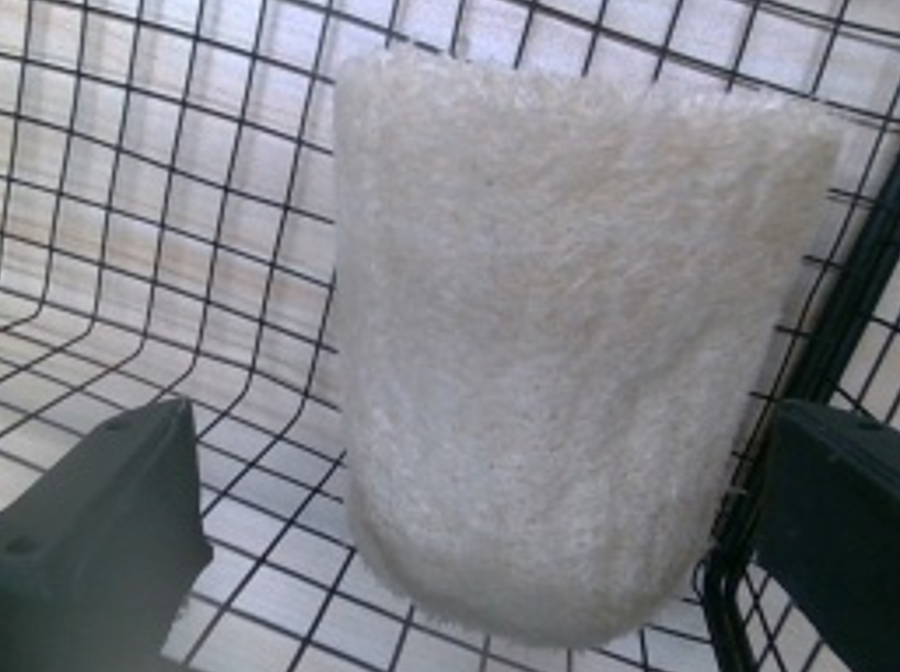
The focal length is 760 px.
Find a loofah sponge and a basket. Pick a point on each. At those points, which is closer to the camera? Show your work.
Loofah sponge: at (576, 225), depth ~ 7.1 cm
Basket: at (1, 201), depth ~ 17.4 cm
Compare the depths: 7.1 < 17.4
Answer: loofah sponge
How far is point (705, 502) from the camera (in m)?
0.086
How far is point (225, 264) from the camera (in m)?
0.165
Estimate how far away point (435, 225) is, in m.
0.074
